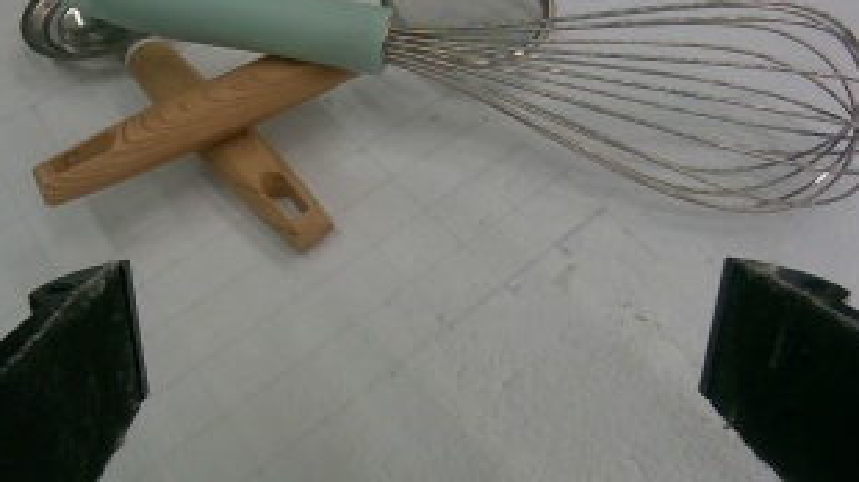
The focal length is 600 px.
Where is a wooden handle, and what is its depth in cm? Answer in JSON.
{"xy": [272, 84], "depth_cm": 20.6}
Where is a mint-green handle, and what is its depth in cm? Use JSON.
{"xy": [173, 1], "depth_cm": 19.9}
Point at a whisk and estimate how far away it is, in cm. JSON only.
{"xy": [710, 95], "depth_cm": 22.8}
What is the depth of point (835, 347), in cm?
7.1
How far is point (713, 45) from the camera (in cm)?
24.1
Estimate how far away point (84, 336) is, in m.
0.079
